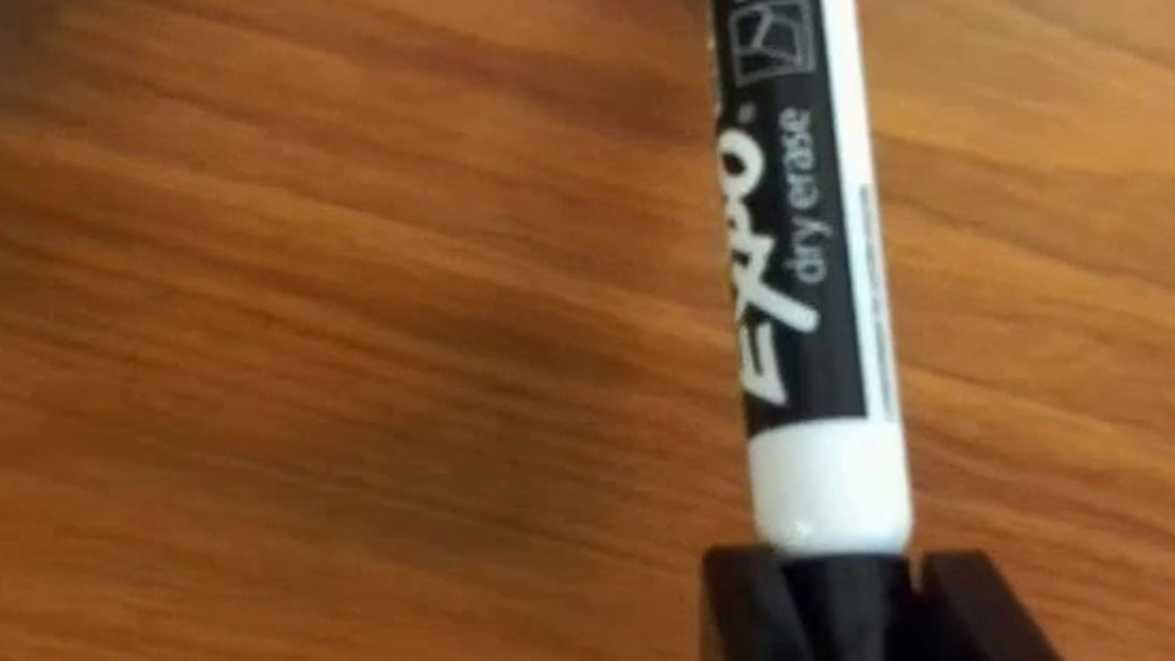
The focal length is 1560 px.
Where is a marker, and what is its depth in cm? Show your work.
Location: (794, 146)
Endpoints: (717, 175), (871, 158)
Size in pixels = sqrt((871 - 717)^2 + (175 - 158)^2) = 155 px
Real size ≈ 1.8 cm
Distance from the camera = focal length * real size / size in pixels = 1560 * 1.8 / 155 = 18.1 cm
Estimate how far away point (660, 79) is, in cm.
22.9
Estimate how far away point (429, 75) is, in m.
0.226
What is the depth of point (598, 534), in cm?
25.7
